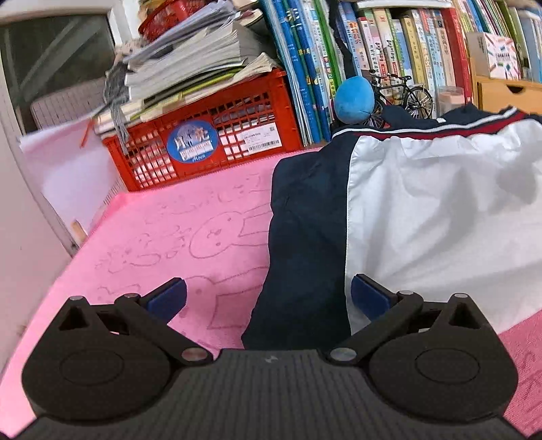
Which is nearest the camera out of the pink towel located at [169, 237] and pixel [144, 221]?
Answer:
The pink towel located at [169, 237]
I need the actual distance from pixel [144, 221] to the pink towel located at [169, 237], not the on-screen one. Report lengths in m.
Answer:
Approx. 0.090 m
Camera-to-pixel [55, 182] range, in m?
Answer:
Approx. 0.301 m
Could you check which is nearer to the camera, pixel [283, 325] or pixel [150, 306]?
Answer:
Pixel [150, 306]
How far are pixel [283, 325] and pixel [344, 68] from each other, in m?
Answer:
Approx. 0.388 m
